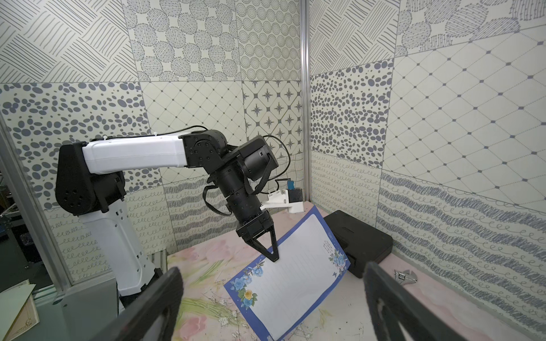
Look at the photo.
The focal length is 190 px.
Q: how far should the hand go to the side and up or down to be in front of the stationery paper at pixel <277, 291>
Round it.
A: Right 0.01 meters; down 0.29 meters
